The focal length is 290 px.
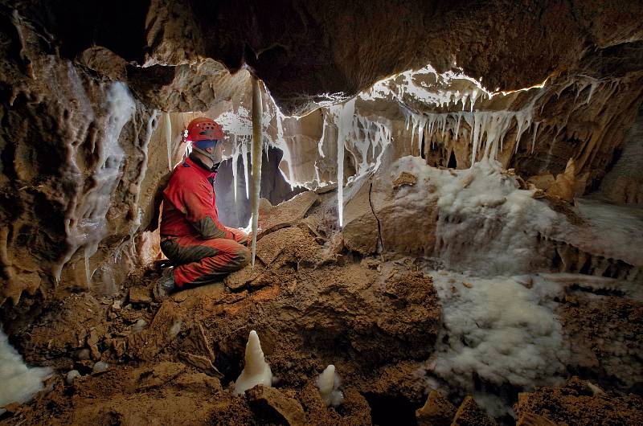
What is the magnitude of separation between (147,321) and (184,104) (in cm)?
225

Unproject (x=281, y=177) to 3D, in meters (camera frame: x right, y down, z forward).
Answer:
(-1.71, -1.53, 12.27)

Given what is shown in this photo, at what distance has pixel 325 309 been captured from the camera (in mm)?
2801

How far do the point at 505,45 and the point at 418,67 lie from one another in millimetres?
699

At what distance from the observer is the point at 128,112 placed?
2621mm

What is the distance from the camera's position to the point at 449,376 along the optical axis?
7.38 ft

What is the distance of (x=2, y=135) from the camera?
6.31ft

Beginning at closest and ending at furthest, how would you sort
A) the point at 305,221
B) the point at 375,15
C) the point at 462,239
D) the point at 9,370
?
the point at 375,15
the point at 9,370
the point at 462,239
the point at 305,221

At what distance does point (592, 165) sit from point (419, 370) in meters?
5.40

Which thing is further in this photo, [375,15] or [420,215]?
[420,215]

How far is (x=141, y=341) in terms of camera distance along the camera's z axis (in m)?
2.59

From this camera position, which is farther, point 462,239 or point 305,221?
point 305,221

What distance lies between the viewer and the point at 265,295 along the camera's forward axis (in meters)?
3.01

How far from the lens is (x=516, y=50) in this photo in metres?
2.13

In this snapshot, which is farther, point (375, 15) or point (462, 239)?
point (462, 239)

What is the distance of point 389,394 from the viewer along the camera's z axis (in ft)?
7.66

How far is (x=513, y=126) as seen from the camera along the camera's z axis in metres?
5.02

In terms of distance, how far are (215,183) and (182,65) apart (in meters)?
10.5

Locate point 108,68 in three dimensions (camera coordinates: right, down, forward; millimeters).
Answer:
(-1661, -1127, 2234)

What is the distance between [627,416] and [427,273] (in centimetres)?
183

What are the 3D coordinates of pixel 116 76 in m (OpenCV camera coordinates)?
(-1.67, -1.11, 2.34)

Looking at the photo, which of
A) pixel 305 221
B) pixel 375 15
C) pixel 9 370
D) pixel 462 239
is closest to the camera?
pixel 375 15

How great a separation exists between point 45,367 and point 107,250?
3.80 ft
